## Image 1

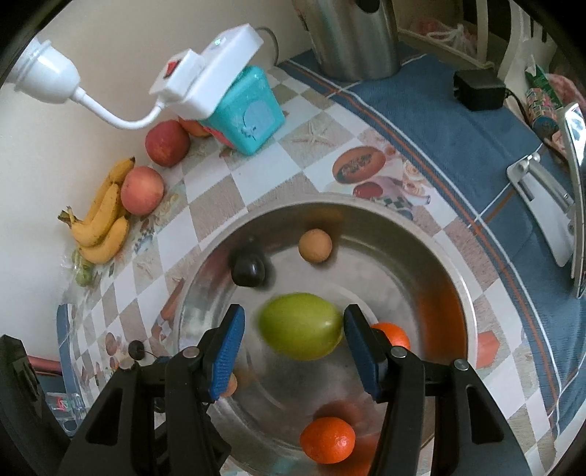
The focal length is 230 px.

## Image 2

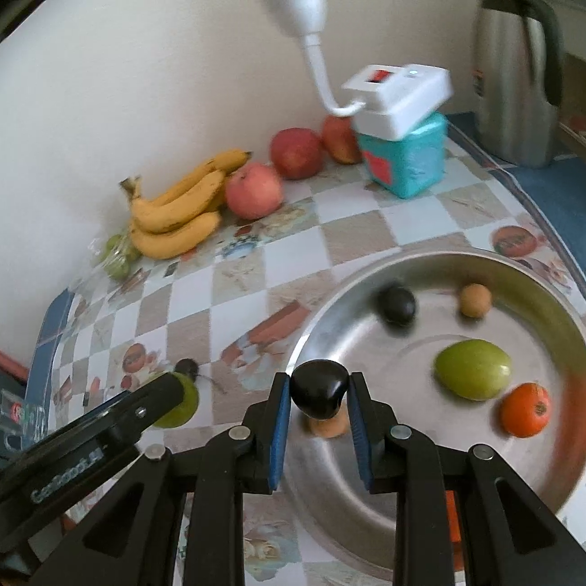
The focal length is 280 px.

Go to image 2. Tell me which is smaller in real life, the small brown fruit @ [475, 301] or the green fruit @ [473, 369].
The small brown fruit.
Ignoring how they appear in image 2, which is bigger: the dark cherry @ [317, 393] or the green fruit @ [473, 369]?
The green fruit.
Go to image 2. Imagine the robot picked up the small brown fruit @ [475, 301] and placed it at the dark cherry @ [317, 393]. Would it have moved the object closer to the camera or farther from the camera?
Closer.
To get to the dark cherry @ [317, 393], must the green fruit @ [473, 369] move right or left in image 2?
Left.
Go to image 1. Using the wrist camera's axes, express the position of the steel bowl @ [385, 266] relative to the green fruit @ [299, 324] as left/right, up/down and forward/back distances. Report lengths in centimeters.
Right by 6.5 centimeters; up by 2.4 centimeters; forward by 5.1 centimeters.
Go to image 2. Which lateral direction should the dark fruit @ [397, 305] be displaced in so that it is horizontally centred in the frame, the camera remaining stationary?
Left.
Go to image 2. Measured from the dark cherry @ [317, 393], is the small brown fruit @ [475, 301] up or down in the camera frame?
Up.
